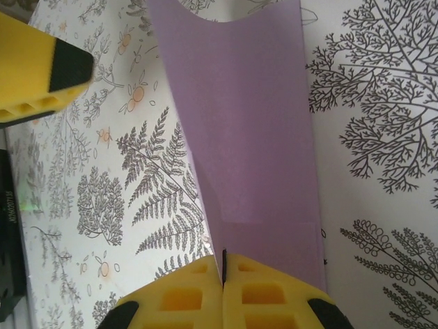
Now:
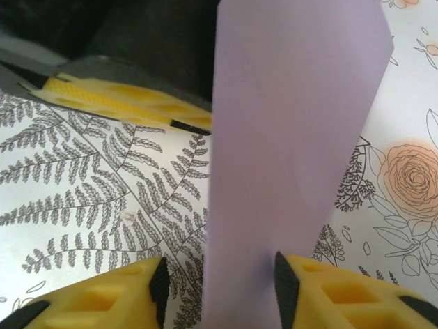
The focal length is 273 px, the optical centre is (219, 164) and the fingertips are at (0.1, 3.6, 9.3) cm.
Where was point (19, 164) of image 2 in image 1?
[142, 207]
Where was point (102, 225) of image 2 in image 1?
[191, 248]
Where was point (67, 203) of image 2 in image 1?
[169, 232]
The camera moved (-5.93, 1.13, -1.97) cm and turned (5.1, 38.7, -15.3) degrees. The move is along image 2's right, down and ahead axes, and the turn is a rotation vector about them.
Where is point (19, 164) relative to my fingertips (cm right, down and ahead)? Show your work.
Same point in image 1: (142, 207)
Lens distortion: small
With the camera's turn undone = (142, 207) rotated by (-5.1, -38.7, 15.3) degrees = (-191, 197)
Disparity in x = -191 − 19 = -210 px
Pixels from centre = -191 − 219 = -410 px
Depth = (focal length × move right − pixels from centre × move ahead) / disparity = (273 × (-5.93) − (-410) × (-1.97)) / (-210) = (-1618.89 − 807.7) / (-210) = -2426.59 / (-210) = 11.6 cm
Right of the camera = (x − centre x) × depth / focal length = (19 − 219) × 11.6 / 273 = -8.5 cm
Down from the camera = (y − centre y) × depth / focal length = (164 − 164) × 11.6 / 273 = 0.0 cm
From the fingertips = (right, down, depth) − fingertips = (-8.5, 0.0, 11.6) − (0.1, 3.6, 9.3) = (-8.6, -3.6, 2.3) cm
Would the fingertips close on that exact spot? no
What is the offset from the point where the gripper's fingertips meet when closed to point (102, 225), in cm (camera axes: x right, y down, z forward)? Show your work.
Same point in image 1: (191, 248)
Lens distortion: small
With the camera's turn undone = (191, 248) rotated by (-5.1, -38.7, 15.3) degrees = (-98, 272)
Disparity in x = -98 − 102 = -200 px
Pixels from centre = -98 − 219 = -317 px
Depth = (focal length × move right − pixels from centre × move ahead) / disparity = (273 × (-5.93) − (-317) × (-1.97)) / (-200) = (-1618.89 − 624.49) / (-200) = -2243.38 / (-200) = 11.2 cm
Right of the camera = (x − centre x) × depth / focal length = (102 − 219) × 11.2 / 273 = -4.8 cm
Down from the camera = (y − centre y) × depth / focal length = (225 − 164) × 11.2 / 273 = 2.5 cm
From the fingertips = (right, down, depth) − fingertips = (-4.8, 2.5, 11.2) − (0.1, 3.6, 9.3) = (-4.9, -1.1, 1.9) cm
Would the fingertips close on that exact spot? no
